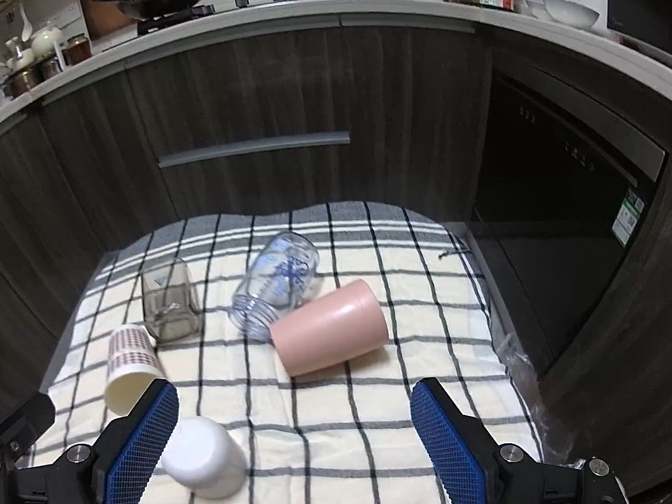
(1) If the robot must leave behind whichever item appears nearer the top of the photo, which of the plain white cup at pixel <200, 457> or the pink cup at pixel <343, 324> does it take?
1) the plain white cup
2) the pink cup
Solution: 1
(2) If the pink cup at pixel <343, 324> drifted to the left in the image and the plain white cup at pixel <200, 457> didn't move, would the two get closer horizontally?
1) no
2) yes
Solution: 2
(3) Pushing the plain white cup at pixel <200, 457> rightward: does that bring it nearer the image centre?
1) yes
2) no
Solution: 1
(4) Suppose the image is a map with north at the bottom. Is the plain white cup at pixel <200, 457> north of the pink cup at pixel <343, 324>?
1) no
2) yes
Solution: 2
